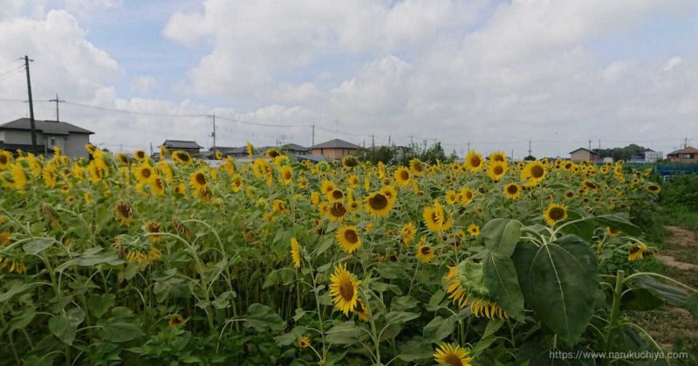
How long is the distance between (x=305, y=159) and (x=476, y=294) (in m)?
5.20

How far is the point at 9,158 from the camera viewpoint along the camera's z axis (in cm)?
275

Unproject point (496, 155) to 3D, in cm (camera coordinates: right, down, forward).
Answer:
(125, -24, 340)

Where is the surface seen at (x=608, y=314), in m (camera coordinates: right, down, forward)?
(0.91, 0.46, 1.40)

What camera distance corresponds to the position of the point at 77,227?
167cm

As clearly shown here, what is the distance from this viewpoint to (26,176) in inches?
91.0

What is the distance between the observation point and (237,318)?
157 centimetres

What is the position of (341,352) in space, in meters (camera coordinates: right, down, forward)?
(-0.03, 0.64, 1.52)

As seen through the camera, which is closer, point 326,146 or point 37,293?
point 37,293

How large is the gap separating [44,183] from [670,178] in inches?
643

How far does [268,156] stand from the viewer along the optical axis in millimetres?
2430

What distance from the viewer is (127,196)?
220 cm

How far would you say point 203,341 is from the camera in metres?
1.42

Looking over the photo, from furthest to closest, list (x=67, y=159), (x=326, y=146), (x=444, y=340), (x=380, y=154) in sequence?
1. (x=326, y=146)
2. (x=380, y=154)
3. (x=67, y=159)
4. (x=444, y=340)

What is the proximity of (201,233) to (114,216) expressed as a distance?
0.73m

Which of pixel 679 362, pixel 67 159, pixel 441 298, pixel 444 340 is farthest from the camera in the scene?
pixel 67 159

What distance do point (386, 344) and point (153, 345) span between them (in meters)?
0.82

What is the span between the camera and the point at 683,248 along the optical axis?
545cm

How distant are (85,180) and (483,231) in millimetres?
2270

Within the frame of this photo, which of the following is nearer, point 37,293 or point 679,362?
point 679,362

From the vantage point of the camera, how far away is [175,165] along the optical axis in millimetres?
2854

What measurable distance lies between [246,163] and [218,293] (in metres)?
1.48

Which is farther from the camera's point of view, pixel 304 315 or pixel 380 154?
pixel 380 154
